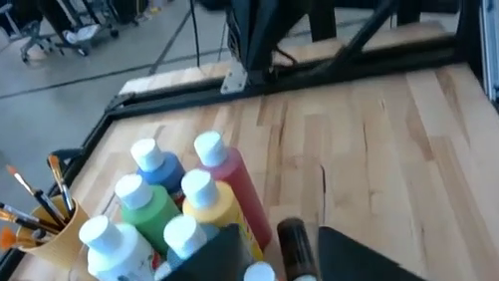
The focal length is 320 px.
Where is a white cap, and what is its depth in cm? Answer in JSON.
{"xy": [210, 148], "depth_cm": 30.4}
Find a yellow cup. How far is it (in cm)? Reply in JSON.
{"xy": [60, 250], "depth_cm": 37.9}
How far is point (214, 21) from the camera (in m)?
3.309
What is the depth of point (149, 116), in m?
0.714
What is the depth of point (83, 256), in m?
0.406
